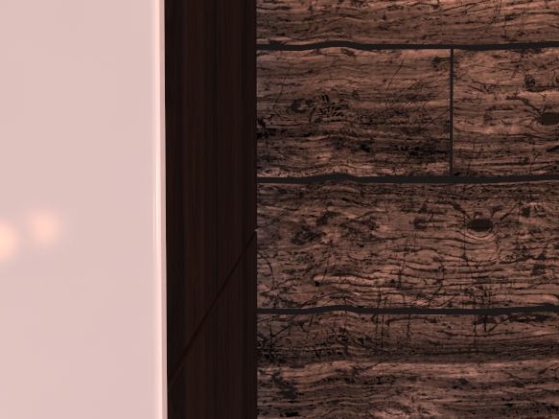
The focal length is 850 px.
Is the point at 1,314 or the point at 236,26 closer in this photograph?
the point at 1,314

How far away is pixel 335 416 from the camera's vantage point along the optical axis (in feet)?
4.15

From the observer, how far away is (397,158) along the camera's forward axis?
4.02ft

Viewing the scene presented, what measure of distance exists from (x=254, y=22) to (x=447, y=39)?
1.24ft

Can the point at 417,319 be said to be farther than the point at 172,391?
Yes

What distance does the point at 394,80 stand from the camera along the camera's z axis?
4.00ft

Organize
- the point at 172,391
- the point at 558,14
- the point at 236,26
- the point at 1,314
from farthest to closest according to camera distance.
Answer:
the point at 558,14
the point at 236,26
the point at 172,391
the point at 1,314

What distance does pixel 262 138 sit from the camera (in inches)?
48.3

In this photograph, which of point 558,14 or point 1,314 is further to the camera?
point 558,14

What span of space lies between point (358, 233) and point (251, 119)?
39cm

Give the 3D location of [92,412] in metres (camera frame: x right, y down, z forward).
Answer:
(-0.07, 0.07, 0.30)

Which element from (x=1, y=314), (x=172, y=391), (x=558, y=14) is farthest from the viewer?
(x=558, y=14)

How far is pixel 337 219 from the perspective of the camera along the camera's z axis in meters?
1.23

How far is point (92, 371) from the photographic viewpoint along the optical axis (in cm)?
30

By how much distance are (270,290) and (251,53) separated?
0.45 metres

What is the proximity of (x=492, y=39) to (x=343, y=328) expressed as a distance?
47 centimetres

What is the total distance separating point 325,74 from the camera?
48.1 inches

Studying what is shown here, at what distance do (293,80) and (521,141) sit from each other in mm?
340

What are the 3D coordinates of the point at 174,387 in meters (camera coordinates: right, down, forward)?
(-0.04, 0.07, 0.35)

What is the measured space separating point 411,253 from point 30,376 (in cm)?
97

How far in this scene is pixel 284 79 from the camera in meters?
1.22

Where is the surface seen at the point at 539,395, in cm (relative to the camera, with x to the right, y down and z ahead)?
(38, 27, 125)

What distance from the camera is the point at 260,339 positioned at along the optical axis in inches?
49.4
